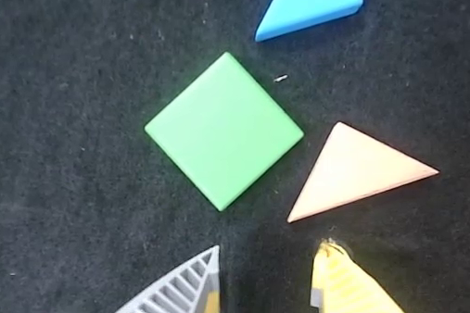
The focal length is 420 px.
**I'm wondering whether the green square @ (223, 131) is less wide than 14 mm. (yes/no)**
no

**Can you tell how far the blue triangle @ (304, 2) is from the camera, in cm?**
12.9 cm

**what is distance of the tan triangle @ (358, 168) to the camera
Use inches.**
5.1 in

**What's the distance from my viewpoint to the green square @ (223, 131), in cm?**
12.8 cm

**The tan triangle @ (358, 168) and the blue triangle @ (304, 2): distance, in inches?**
2.1 in

